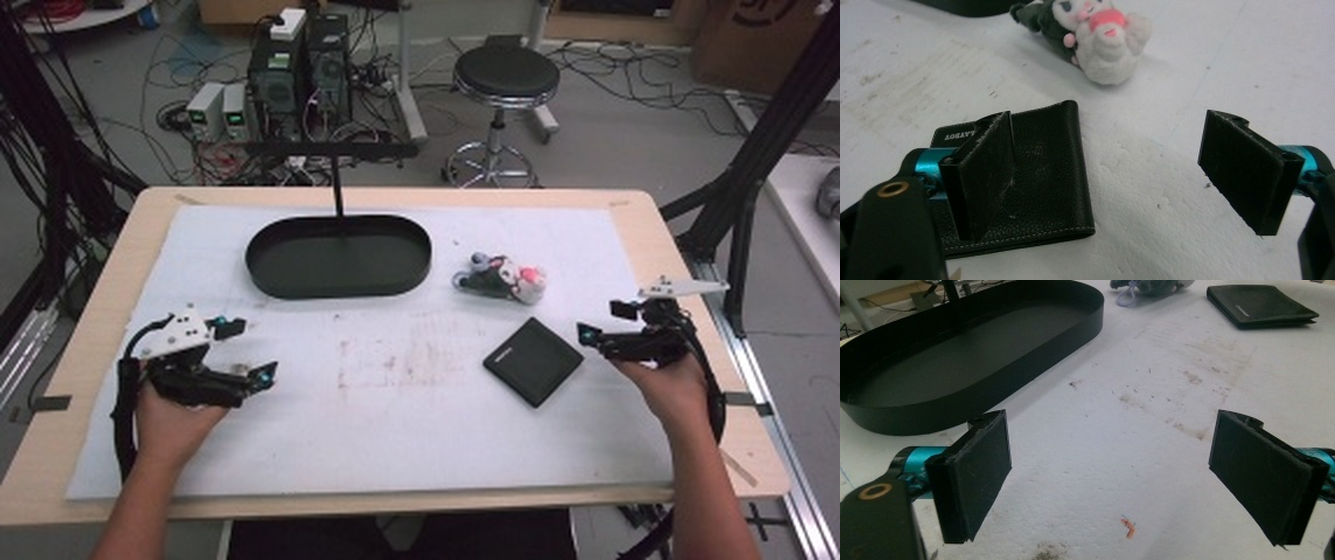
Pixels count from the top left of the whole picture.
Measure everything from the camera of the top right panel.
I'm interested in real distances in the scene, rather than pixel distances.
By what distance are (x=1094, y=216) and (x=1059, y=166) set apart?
38 mm

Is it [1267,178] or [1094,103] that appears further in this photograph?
[1094,103]

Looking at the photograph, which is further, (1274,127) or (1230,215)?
(1274,127)

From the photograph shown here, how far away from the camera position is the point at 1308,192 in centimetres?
7.2

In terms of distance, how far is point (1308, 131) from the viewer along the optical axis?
171 millimetres

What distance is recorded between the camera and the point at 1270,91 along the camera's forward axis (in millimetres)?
194

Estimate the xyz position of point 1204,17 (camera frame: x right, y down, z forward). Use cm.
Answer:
(11.8, -12.2, 25.3)

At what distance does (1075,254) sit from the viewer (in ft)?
0.470

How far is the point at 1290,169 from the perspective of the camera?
6.9 centimetres

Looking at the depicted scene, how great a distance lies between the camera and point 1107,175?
16.9cm

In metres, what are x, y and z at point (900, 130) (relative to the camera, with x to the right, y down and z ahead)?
(-0.158, -0.008, 0.212)

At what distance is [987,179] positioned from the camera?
84 mm

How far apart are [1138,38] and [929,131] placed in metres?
0.182

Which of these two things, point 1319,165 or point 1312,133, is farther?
point 1312,133

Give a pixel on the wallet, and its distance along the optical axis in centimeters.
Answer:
(1032,175), 16.1 centimeters

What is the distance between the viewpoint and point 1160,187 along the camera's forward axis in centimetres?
16.0

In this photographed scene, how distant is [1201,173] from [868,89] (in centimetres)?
30.9

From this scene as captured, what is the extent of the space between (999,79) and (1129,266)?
0.189 m
